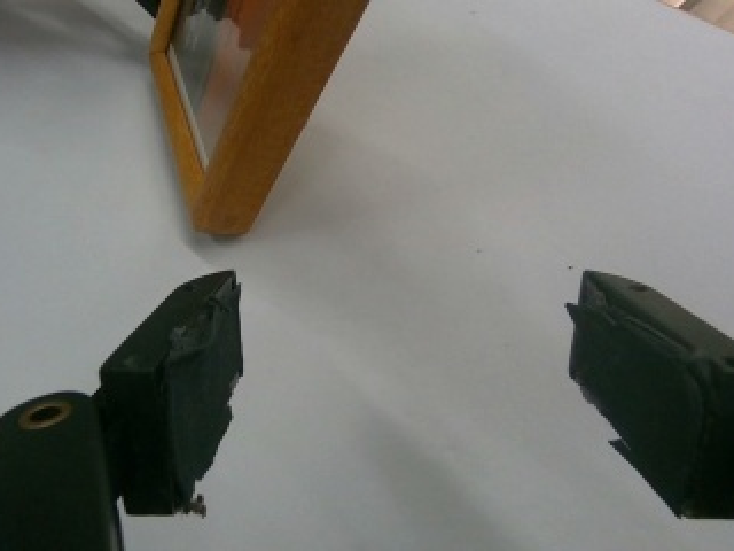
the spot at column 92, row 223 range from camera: 19.0 cm
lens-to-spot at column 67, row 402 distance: 6.6 cm
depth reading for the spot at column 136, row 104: 23.5 cm
